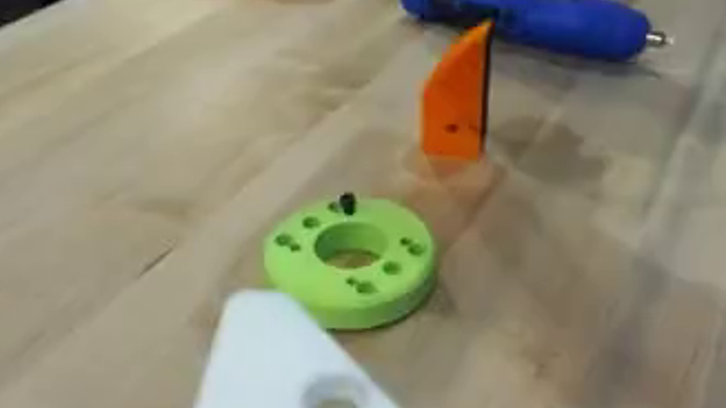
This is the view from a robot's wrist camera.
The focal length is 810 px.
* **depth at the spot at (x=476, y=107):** 49.6 centimetres
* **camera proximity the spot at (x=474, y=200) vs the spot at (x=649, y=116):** The spot at (x=474, y=200)
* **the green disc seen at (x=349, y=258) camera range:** 43.6 centimetres
